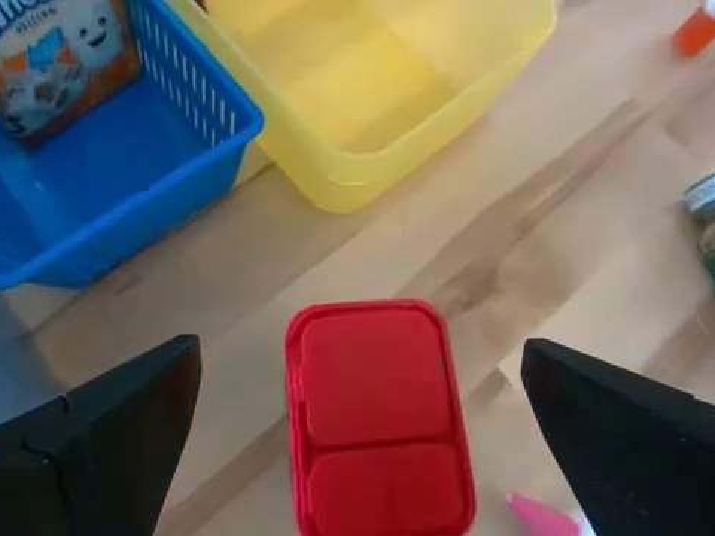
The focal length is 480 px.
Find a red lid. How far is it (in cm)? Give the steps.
Location: (383, 484)
Opposite edges: (290, 426), (461, 415)
Size in pixels = sqrt((461 - 290)^2 + (426 - 415)^2) = 171 px
True size ≈ 4.5 cm
Depth = focal length * true size / size in pixels = 480 * 4.5 / 171 = 12.6 cm
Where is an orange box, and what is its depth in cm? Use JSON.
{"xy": [39, 52], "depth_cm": 19.5}
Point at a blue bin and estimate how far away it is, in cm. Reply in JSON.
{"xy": [49, 210], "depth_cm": 22.2}
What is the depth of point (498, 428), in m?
0.206
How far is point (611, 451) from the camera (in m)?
0.079
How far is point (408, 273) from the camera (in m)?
0.228
